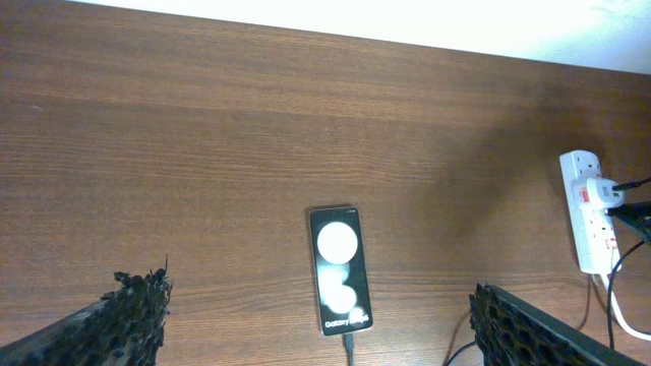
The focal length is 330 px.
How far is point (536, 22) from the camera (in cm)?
53.4
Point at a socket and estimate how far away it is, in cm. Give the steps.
Location: (595, 240)
Edge pixels: (577, 151), (602, 272)
Apparent size = √((602 - 577)² + (272 - 151)²) = 124 px
True size ≈ 20.5 cm
Depth = focal length × true size / apparent size = 330 × 20.5 / 124 = 54.6 cm
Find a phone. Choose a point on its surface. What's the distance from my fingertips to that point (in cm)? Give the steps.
Where the fingertips would meet: pixel (322, 300), depth ≈ 9.5 cm
Phone: pixel (338, 247), depth ≈ 45.6 cm
Forward = object depth - fingertip depth = 45.6 - 9.5 = 36.1 cm
Right of the fingertips ≈ 1.8 cm
Down from the fingertips ≈ 5.4 cm
Distance = √(forward² + right² + down²) = √(36.1² + 1.8² + 5.4²) = 36.5 cm
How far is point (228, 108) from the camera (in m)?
0.475
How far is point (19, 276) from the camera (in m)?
0.372
